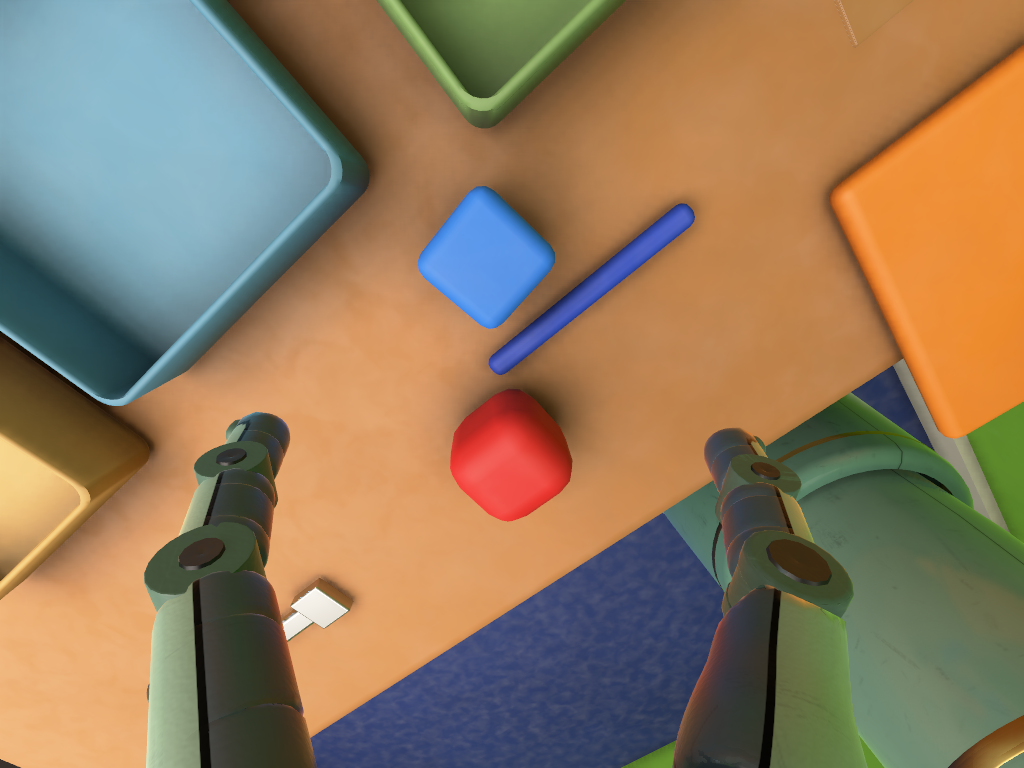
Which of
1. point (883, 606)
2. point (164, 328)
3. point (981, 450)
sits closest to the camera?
point (164, 328)

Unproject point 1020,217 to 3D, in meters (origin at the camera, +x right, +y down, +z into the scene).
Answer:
(0.271, -0.089, 0.229)

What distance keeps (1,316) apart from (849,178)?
41.5cm

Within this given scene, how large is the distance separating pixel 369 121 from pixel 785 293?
248mm

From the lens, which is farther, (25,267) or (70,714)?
(70,714)

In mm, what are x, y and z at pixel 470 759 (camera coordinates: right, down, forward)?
(-165, 1489, 1698)

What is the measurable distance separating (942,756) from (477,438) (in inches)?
12.57

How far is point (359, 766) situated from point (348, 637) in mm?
1917

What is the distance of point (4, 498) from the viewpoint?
27.8 centimetres

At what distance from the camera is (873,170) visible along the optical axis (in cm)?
21.8

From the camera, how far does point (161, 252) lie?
22.6 cm

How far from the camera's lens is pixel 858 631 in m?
0.296

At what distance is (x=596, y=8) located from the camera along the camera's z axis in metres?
0.158

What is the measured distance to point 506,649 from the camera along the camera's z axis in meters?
1.461

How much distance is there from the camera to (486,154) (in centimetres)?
21.9

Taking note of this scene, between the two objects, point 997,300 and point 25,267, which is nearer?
point 25,267

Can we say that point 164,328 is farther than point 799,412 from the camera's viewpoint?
No

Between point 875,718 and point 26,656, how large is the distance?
626 millimetres

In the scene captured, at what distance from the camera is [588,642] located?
1.467 metres

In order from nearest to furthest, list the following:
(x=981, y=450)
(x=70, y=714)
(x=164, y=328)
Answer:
(x=164, y=328)
(x=70, y=714)
(x=981, y=450)

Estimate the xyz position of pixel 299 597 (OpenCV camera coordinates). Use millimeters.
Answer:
(-158, 159, 318)

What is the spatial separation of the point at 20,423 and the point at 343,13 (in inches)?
10.23

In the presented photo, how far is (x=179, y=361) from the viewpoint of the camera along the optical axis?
21.6 cm
